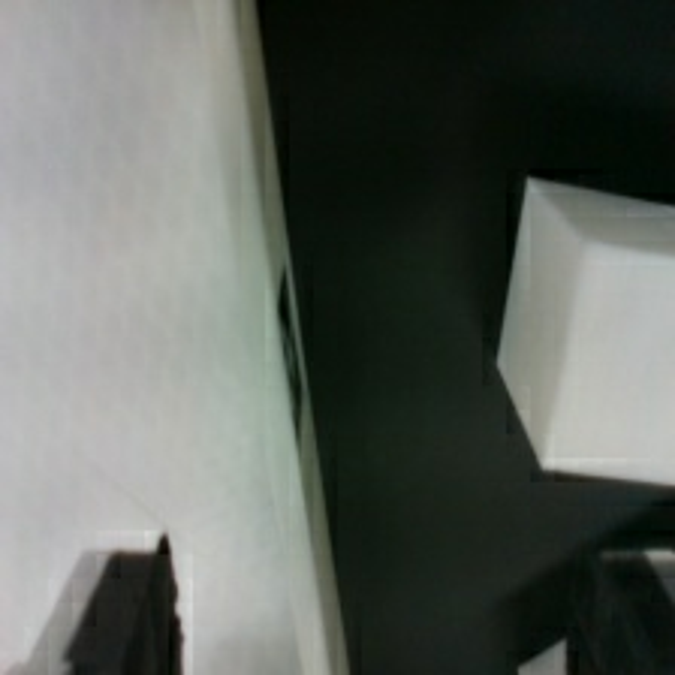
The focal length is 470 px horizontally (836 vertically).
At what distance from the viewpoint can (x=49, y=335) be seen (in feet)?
0.41

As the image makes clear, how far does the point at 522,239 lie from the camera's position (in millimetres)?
124

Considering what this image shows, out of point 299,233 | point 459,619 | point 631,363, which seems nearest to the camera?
point 631,363

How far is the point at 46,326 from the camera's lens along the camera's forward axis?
124mm

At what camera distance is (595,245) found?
0.10 metres

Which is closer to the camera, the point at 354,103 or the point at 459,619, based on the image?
the point at 354,103

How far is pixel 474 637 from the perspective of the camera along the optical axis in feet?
0.52

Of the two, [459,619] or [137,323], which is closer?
[137,323]

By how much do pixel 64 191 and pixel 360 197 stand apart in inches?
2.85

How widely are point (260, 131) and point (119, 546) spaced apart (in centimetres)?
8.2

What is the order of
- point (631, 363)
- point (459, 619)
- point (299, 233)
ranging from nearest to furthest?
1. point (631, 363)
2. point (299, 233)
3. point (459, 619)

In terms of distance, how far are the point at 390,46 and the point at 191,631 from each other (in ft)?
0.37

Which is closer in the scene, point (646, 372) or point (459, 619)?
point (646, 372)

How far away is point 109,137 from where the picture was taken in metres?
0.11

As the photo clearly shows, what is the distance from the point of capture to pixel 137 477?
0.14 metres

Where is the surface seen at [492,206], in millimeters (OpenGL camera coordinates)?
(40, 19, -126)

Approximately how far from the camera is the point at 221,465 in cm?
13.6

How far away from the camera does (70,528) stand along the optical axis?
0.453 feet

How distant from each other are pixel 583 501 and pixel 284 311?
0.10m

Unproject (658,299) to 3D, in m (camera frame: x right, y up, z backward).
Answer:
(0.067, 0.004, -0.101)

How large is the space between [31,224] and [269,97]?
6.1 cm

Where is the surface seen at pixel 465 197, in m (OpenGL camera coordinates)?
(0.032, 0.020, -0.125)

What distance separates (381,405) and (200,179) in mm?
60
